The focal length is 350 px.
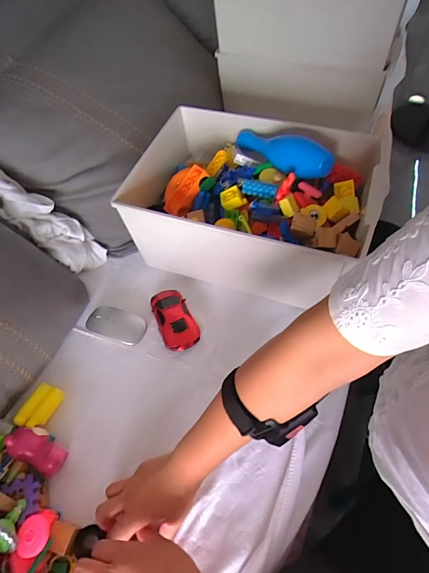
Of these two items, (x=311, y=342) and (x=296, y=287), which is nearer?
(x=311, y=342)

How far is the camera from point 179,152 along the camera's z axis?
29.09 inches

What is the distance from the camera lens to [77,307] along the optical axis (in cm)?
63.7

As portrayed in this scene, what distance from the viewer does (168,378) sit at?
1.870ft

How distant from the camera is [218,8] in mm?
628

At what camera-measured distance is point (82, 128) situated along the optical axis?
670 millimetres

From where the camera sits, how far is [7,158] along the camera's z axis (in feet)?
2.055

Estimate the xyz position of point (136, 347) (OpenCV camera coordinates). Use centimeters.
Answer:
(-13.4, 10.5, 60.6)

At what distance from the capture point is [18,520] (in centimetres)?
42.7

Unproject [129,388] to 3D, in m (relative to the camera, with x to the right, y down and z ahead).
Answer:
(-0.138, 0.164, 0.565)

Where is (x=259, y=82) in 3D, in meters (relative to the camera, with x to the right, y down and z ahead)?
(0.122, -0.551, 0.945)

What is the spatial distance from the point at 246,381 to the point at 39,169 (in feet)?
1.864

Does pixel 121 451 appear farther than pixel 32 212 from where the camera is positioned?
No

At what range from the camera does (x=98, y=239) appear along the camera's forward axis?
714 millimetres

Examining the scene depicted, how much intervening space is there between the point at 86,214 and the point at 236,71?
1.837 feet

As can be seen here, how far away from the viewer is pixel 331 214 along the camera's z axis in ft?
1.857

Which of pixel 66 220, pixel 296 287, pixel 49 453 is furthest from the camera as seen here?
pixel 66 220

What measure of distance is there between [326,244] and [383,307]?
287 mm

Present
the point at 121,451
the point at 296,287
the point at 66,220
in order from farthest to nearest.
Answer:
the point at 66,220 > the point at 296,287 > the point at 121,451

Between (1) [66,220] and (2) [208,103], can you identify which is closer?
(1) [66,220]

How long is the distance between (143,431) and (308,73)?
0.920 metres

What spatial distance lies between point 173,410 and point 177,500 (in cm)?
14.6

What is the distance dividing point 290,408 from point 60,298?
17.29 inches
